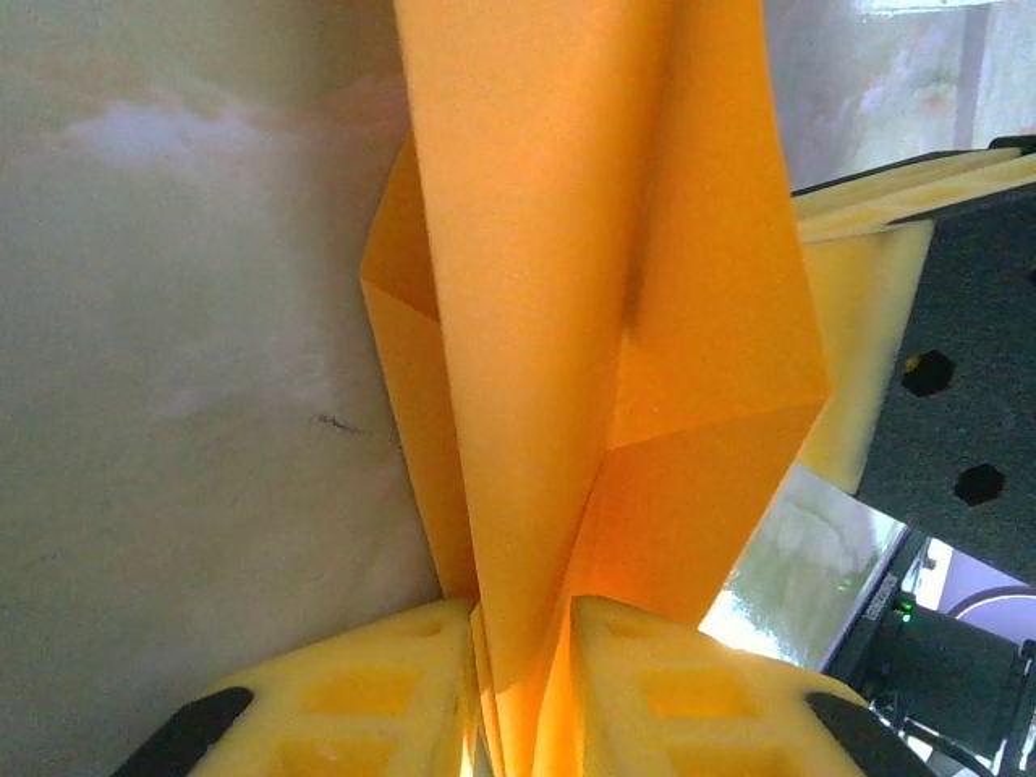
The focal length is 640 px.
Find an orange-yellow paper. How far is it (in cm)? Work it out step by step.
Location: (585, 282)
Endpoints: (394, 403), (815, 329)
Size in pixels = √((815 - 394)² + (403 - 329)²) = 427 px
True size ≈ 5.1 cm
Distance from the camera = focal length · true size / size in pixels = 640 · 5.1 / 427 = 7.6 cm
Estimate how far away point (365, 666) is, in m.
0.071
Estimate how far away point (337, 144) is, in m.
0.063
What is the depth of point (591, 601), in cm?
8.6
